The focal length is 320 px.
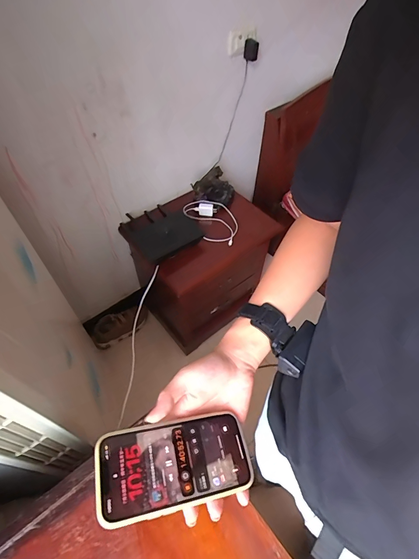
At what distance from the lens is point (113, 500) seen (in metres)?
0.280

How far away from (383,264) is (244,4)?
3.842ft

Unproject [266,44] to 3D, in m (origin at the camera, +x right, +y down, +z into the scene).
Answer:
(0.202, -0.837, 1.122)

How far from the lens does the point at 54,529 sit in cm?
50.9

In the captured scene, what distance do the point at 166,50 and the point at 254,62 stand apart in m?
0.450

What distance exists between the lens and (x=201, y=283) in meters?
1.147

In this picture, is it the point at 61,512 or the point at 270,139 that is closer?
the point at 61,512

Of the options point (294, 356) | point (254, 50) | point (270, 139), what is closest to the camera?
point (294, 356)

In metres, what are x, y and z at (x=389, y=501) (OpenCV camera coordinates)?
(0.150, 0.184, 0.261)

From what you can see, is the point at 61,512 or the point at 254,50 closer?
the point at 61,512

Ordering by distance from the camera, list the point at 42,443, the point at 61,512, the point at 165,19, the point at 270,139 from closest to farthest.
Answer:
the point at 61,512 < the point at 42,443 < the point at 165,19 < the point at 270,139

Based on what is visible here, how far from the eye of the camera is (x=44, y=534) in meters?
0.505

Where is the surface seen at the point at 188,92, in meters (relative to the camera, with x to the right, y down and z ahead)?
(-0.068, -0.600, 1.011)

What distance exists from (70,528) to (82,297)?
3.061ft

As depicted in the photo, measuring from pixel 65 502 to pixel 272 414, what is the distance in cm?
38.5

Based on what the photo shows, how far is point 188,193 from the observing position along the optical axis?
4.457 ft

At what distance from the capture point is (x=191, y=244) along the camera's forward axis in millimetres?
1129

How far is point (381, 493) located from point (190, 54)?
3.517 ft

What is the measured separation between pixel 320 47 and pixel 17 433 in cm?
158.2

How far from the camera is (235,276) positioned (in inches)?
53.31

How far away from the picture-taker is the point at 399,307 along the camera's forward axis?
0.209 meters

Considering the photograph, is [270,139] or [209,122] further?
[270,139]

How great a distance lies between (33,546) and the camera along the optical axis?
1.628ft
